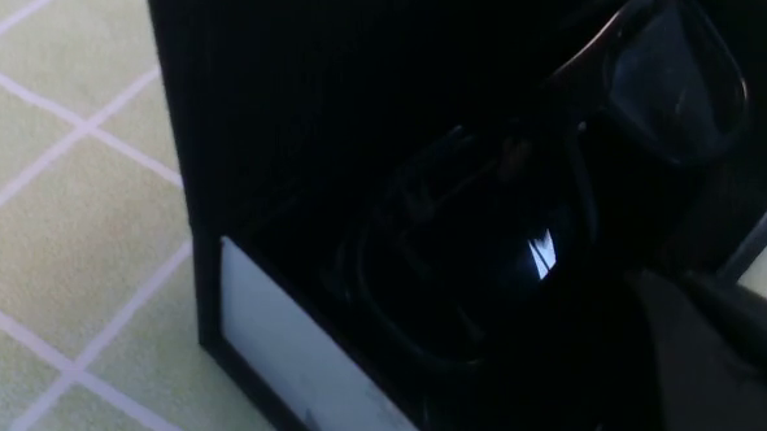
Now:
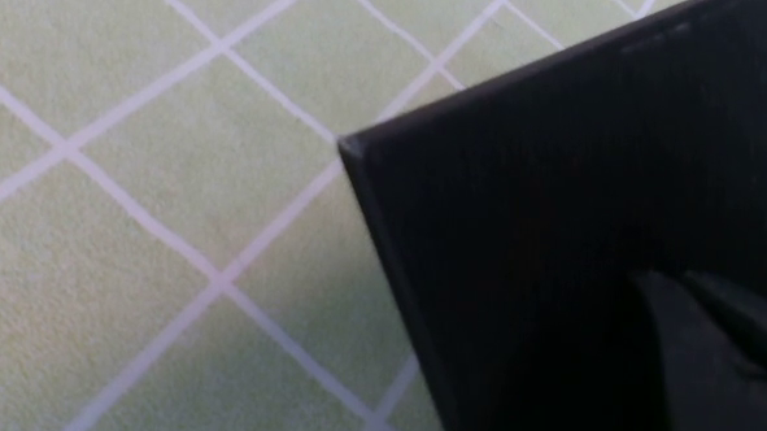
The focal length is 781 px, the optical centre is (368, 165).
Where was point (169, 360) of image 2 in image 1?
[45, 182]
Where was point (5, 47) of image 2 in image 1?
out of view
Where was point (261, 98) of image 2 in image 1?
out of view
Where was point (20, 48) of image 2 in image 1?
out of view
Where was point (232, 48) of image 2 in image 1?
out of view
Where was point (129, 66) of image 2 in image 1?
out of view
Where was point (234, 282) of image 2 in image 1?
[102, 126]
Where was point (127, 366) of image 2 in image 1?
[9, 189]
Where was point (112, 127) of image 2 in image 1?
out of view
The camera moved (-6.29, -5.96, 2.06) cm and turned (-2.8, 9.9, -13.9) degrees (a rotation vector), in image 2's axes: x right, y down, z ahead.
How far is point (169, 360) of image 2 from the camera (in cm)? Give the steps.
Same point in image 1: (45, 182)
Lens distortion: small
Without the rotation = (45, 182) rotated by (2.8, -9.9, 13.9) degrees = (-116, 41)
Disparity in y = 41 - 360 = -319 px
Pixels from centre = 41 - 165 = -124 px
Depth = (focal length × move down - pixels from centre × move ahead) / disparity = (781 × (-5.96) - (-124) × 2.06) / (-319) = (-4654.76 - (-255.44)) / (-319) = -4399.32 / (-319) = 13.8 cm
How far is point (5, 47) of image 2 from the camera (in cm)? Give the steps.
Same point in image 1: out of view, so can't triangulate
Depth ≈ 16.0 cm
